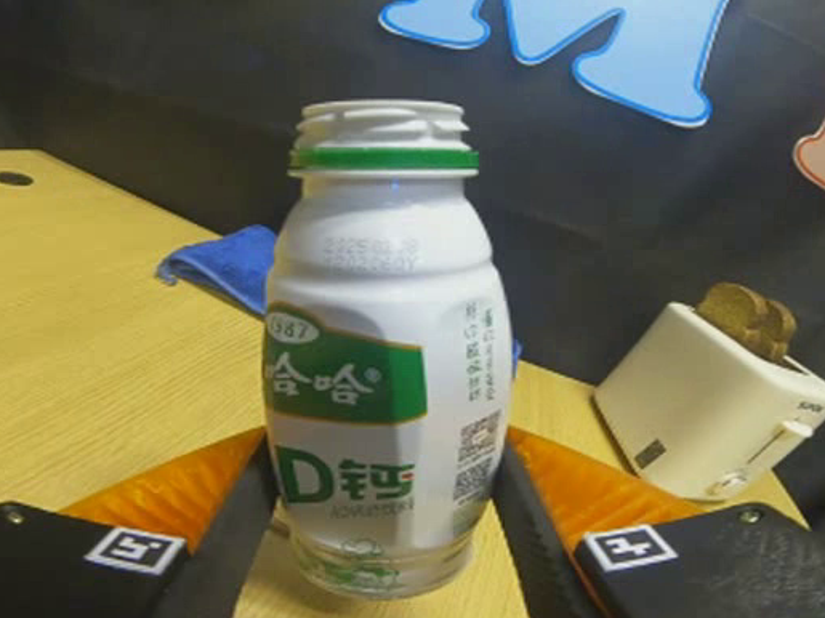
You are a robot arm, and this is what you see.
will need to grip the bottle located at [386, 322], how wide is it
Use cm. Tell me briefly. Best guess: 5.4 cm.
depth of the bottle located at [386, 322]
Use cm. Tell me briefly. Somewhere near 10.1 cm.
